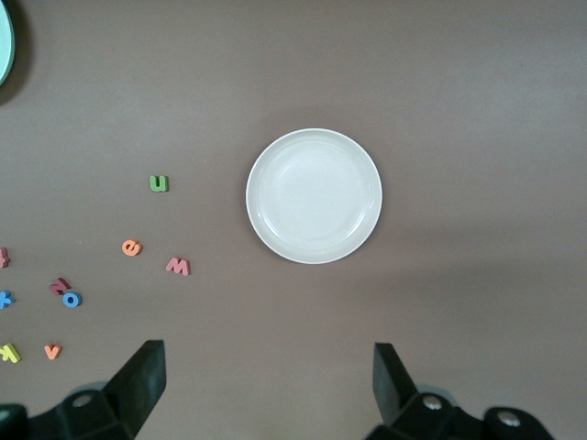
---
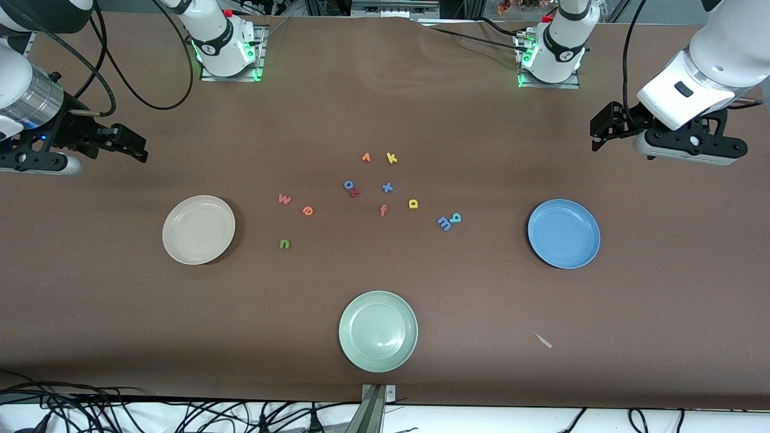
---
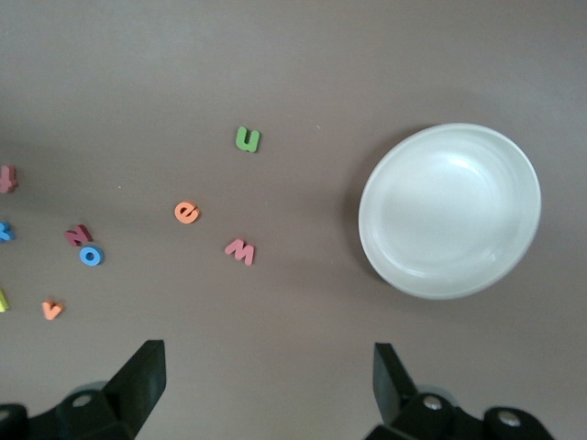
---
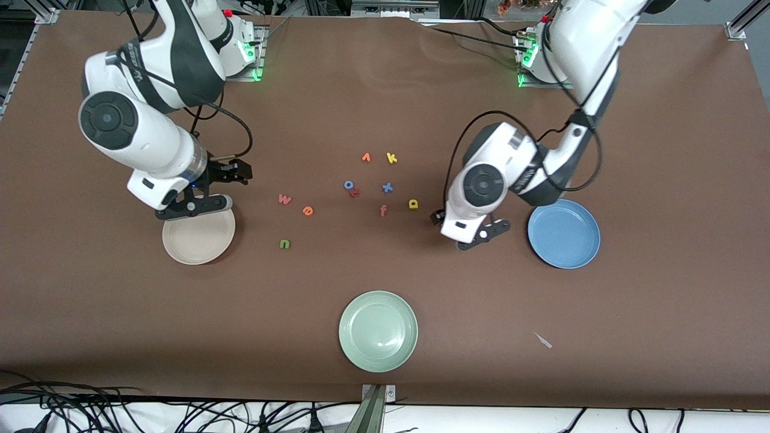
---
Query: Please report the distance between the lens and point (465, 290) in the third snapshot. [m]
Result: 0.419 m
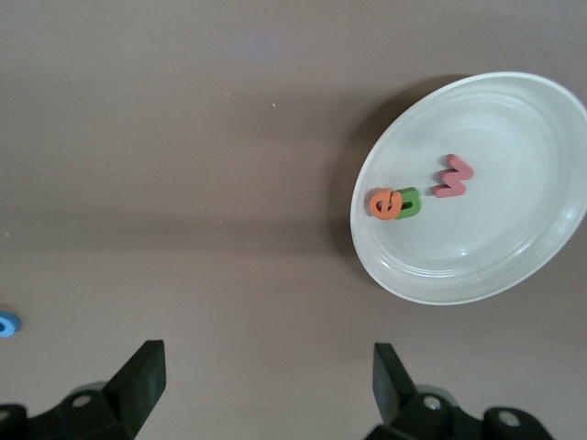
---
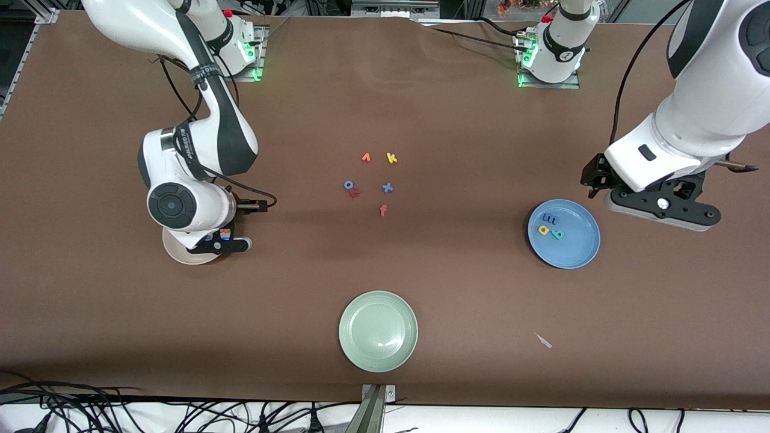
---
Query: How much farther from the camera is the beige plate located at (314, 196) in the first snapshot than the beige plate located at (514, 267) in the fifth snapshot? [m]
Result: 0.215 m
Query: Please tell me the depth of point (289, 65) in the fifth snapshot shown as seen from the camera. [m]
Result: 0.248 m
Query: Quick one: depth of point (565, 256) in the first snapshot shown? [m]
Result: 0.550 m
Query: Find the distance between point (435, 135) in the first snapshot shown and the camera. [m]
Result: 0.523 m
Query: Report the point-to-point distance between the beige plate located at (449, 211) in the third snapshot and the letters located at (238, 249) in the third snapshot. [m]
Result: 0.251 m
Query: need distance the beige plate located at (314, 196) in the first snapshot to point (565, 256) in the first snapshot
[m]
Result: 0.405 m
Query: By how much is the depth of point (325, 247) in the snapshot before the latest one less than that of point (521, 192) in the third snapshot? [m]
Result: 0.073 m
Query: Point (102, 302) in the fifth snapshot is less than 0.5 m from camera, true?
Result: yes
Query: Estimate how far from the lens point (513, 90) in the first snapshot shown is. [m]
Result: 0.510 m
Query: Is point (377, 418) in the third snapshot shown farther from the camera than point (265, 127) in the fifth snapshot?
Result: yes
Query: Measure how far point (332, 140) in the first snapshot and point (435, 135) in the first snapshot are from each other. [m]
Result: 0.154 m
